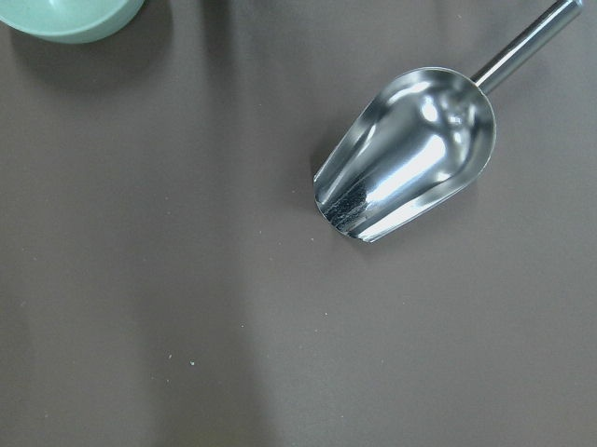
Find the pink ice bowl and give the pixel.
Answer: I can't spot any pink ice bowl.
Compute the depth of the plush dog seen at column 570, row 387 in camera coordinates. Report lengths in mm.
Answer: The camera can't see the plush dog from here.
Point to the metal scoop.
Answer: column 410, row 154
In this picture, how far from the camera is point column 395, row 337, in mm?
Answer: 357 mm or so.
